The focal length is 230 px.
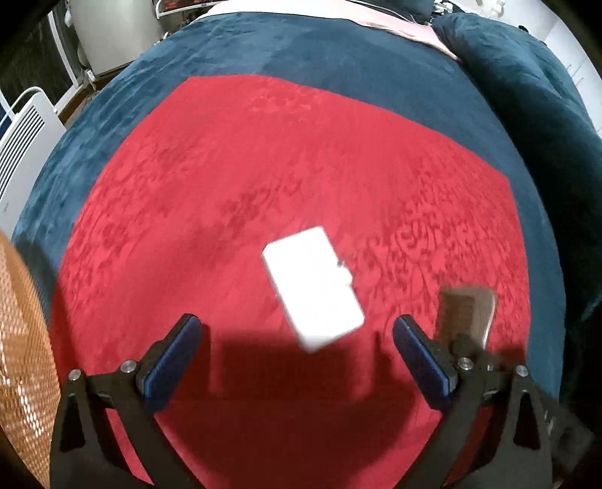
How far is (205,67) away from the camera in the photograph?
0.19 meters

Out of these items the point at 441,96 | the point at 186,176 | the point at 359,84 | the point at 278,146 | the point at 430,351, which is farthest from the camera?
the point at 441,96

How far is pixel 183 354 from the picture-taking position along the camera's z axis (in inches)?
3.37

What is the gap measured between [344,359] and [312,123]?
18.1 cm

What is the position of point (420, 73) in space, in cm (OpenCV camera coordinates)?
(21.3, -31.6, 27.9)

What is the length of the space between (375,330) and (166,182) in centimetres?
17.0

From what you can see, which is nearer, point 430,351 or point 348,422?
point 430,351

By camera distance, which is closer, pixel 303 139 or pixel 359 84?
pixel 303 139

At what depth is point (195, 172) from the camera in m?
0.14

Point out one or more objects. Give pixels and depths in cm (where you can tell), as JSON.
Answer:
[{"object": "white plug", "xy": [314, 288], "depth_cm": 12.5}, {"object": "brown woven basket", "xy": [23, 357]}]

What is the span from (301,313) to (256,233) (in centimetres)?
5.5

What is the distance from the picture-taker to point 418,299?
0.476ft

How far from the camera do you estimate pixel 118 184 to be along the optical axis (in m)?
0.13

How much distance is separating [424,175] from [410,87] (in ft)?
0.62

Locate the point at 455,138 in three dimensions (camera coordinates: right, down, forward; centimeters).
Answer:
(19.5, -14.1, 21.7)

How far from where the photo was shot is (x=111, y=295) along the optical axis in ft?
0.35

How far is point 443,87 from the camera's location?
0.28 meters

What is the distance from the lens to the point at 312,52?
9.32 inches
